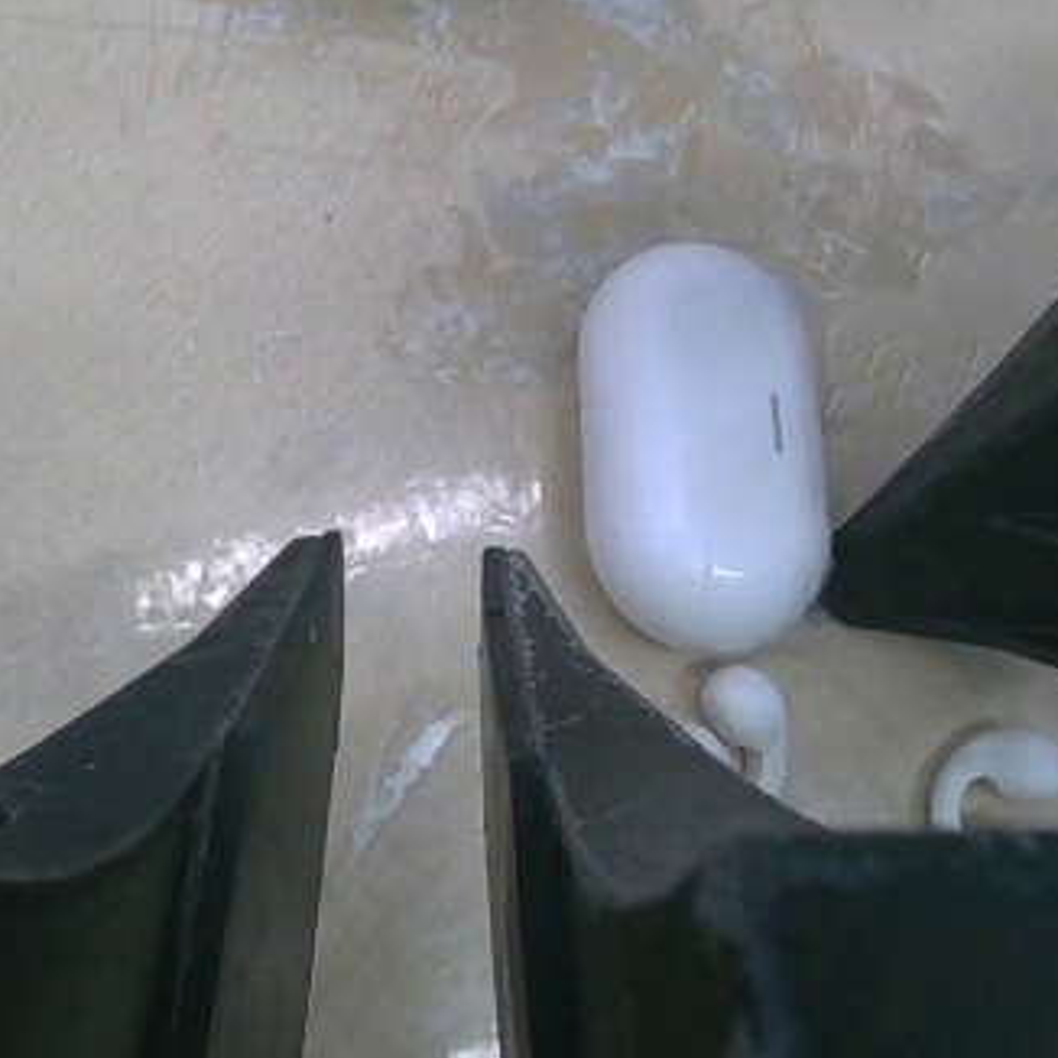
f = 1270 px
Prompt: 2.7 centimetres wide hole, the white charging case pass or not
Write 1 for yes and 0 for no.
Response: 0

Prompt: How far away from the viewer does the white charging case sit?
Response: Around 20.0 centimetres.

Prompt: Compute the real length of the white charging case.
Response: It measures roughly 6.7 centimetres.

